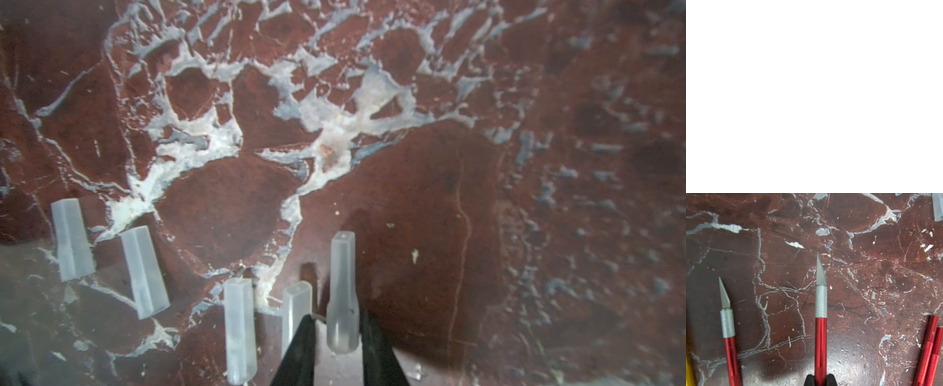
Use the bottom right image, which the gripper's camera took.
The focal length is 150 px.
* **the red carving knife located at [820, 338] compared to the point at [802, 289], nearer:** red carving knife located at [820, 338]
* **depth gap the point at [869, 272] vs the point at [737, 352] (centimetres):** 2
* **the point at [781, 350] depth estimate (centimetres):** 13
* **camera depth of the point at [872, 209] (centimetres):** 15
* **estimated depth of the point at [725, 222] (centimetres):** 12
